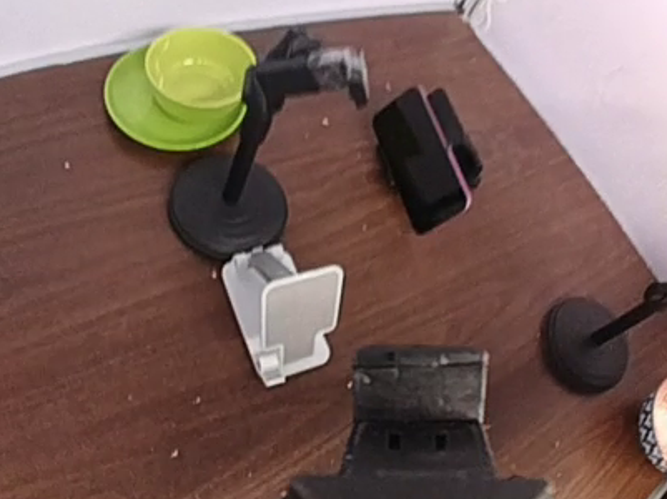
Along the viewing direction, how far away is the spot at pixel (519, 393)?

about 51.8 cm

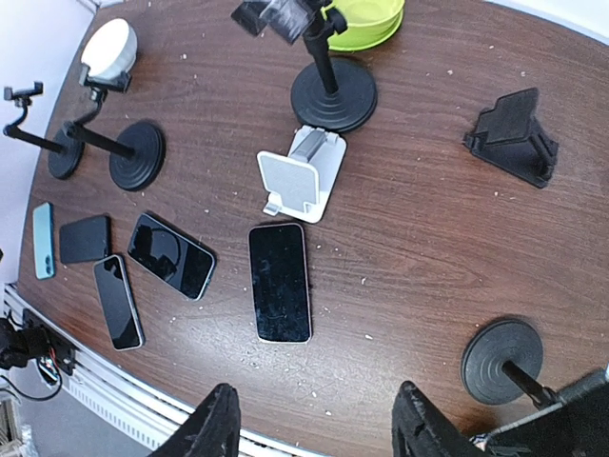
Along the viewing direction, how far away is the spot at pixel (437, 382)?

about 34.4 cm

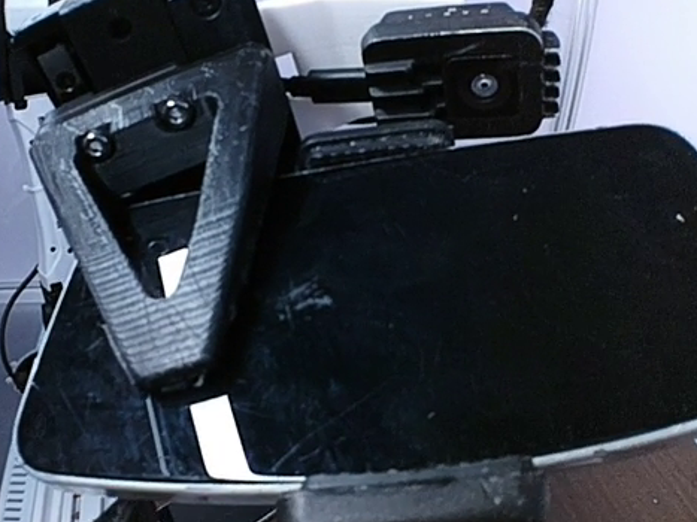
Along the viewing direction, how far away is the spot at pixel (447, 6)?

about 13.1 cm

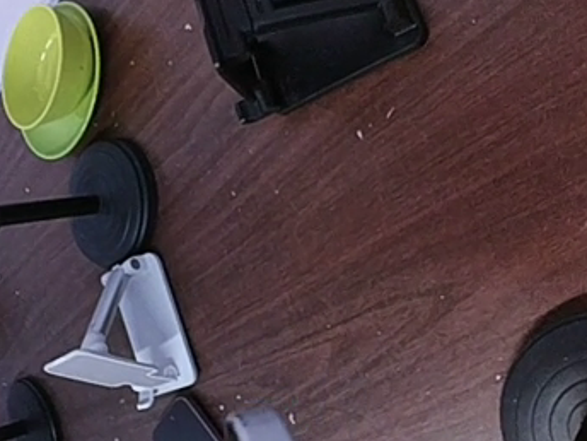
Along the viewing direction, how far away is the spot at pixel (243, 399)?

about 41.1 cm

